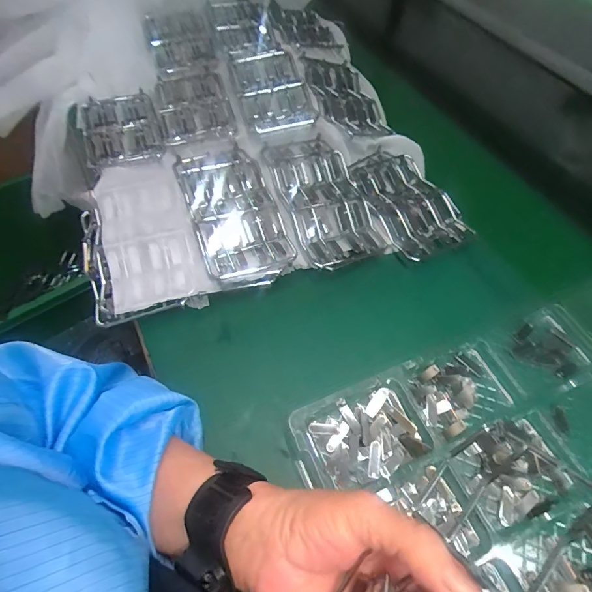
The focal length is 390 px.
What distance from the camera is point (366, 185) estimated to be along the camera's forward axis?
0.486 metres

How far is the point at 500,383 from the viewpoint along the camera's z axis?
1.161 ft

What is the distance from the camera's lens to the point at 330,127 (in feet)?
1.620

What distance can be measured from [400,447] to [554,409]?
0.147 meters

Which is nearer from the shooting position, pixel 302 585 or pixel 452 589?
pixel 452 589

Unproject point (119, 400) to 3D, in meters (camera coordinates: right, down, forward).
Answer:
(-0.124, 0.073, 0.272)

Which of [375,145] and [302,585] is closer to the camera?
[302,585]

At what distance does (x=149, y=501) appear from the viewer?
0.785 ft

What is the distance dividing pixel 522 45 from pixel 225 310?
1.886 m

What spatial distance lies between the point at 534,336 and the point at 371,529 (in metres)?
0.286

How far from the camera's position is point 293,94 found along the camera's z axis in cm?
51.1

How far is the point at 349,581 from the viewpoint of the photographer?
20.5 centimetres

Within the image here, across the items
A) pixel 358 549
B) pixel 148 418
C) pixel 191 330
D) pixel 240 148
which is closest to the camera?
pixel 358 549

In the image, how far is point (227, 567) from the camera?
0.216 m

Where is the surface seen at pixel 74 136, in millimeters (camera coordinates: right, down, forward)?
(-338, -243, 591)

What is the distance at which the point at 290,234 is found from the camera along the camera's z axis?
414 millimetres

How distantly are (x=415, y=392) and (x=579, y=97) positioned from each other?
1565 millimetres

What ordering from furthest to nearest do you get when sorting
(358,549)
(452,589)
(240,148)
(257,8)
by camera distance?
(257,8), (240,148), (358,549), (452,589)

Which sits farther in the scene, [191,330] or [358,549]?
[191,330]

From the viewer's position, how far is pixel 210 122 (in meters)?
0.532

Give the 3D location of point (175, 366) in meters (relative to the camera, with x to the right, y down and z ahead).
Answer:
(-0.119, 0.069, 0.382)

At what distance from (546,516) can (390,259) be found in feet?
0.862

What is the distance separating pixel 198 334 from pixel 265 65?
1.375 ft
